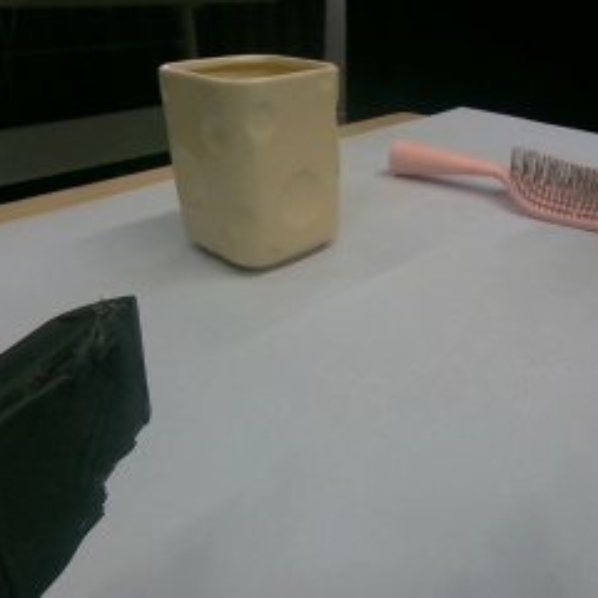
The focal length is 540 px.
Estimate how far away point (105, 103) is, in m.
1.620
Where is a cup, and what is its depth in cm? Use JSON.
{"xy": [255, 155], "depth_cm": 28.3}
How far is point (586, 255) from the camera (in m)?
0.355
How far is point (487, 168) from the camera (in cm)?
43.9
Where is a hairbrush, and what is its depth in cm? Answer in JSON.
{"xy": [556, 188], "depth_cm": 41.4}
